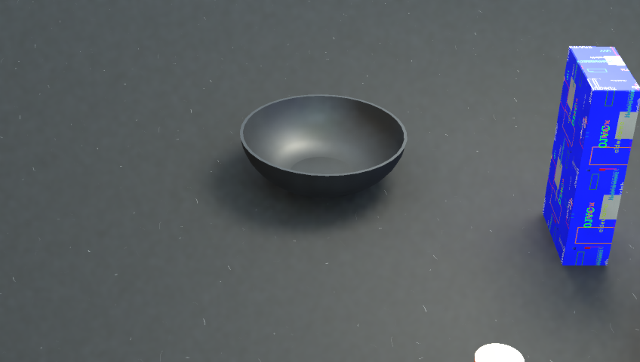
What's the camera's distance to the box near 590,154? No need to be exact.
36 inches.
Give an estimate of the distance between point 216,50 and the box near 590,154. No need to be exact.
23 inches.
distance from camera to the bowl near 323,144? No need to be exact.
45 inches.
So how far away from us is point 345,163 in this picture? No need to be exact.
44 inches.
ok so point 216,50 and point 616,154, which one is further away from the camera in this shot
Point 216,50.
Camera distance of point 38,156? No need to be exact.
44 inches.
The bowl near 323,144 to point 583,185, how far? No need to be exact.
12 inches.
